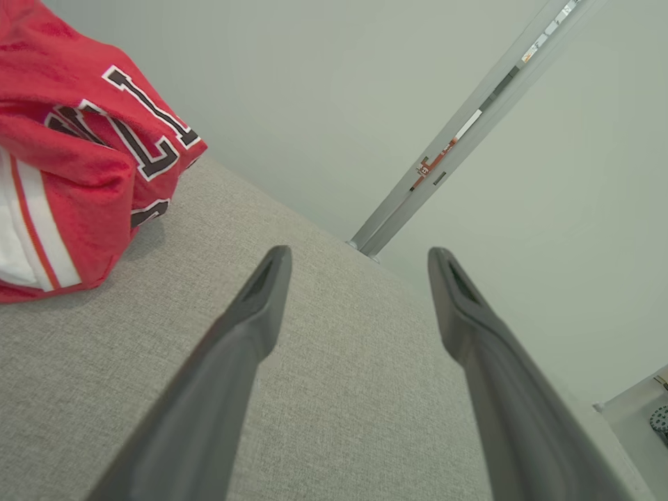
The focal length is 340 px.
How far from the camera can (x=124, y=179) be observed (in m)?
0.188

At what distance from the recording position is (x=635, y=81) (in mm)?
611

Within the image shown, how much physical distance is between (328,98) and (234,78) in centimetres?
18.7

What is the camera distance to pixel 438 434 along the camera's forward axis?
1.019ft

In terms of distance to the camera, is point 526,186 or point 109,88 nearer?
point 109,88

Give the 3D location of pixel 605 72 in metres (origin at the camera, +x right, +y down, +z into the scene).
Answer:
(0.521, -0.343, 0.608)

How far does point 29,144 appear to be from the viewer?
6.48 inches

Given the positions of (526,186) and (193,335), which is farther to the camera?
(526,186)

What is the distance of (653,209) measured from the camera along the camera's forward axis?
2.420ft

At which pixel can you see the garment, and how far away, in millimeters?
(26,160), 172 millimeters

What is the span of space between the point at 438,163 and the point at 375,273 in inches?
14.14

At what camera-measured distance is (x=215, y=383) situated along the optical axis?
6.7 centimetres

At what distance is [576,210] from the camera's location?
0.751 meters

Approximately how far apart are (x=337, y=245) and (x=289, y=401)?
0.259m

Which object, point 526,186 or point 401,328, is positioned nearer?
point 401,328

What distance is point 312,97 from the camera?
0.667 meters

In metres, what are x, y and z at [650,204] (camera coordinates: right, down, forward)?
(0.724, -0.105, 0.731)

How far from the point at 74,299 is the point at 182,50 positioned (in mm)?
604
